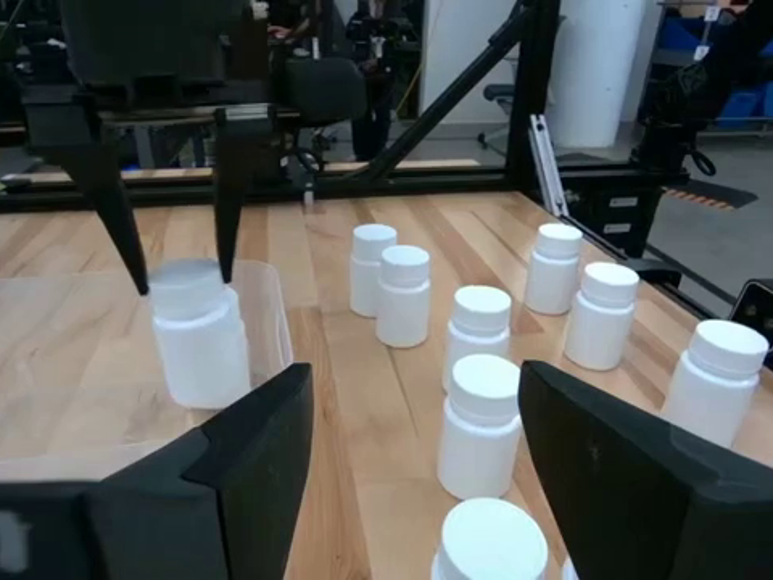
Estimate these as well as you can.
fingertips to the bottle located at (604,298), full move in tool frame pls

0.146 metres right, 0.068 metres down, 0.237 metres forward

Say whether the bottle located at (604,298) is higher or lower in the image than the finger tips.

higher

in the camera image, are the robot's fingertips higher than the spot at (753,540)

yes

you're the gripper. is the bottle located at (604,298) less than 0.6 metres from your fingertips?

yes

